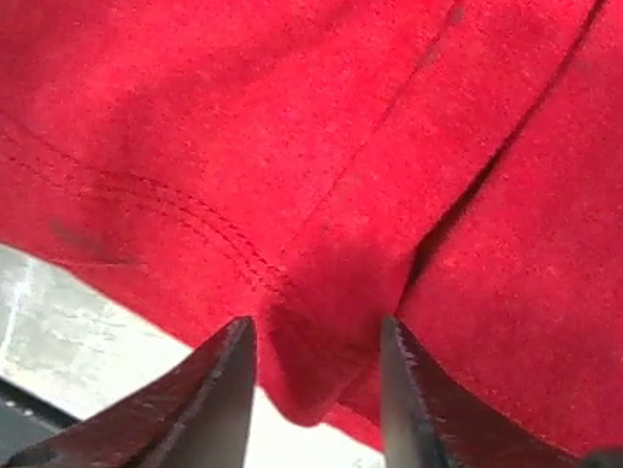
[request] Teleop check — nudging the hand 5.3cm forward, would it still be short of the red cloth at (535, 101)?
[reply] Nope.
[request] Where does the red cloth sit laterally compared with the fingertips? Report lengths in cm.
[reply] 4.4 to the right
